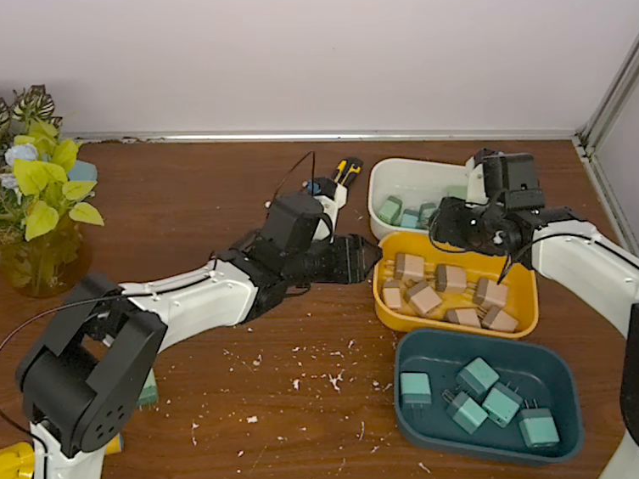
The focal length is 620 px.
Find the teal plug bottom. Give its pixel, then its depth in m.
(468, 414), 0.837 m
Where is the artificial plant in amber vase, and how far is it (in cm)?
(15, 186), 82.1 cm
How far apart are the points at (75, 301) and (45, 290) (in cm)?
51.4
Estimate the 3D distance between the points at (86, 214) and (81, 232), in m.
0.252
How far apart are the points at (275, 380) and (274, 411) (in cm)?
4.6
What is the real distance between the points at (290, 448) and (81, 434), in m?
0.429
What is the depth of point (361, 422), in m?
0.872
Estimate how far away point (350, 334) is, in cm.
97.3
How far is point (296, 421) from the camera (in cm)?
87.7
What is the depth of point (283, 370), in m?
0.926
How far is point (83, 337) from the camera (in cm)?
57.3
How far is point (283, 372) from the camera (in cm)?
92.8
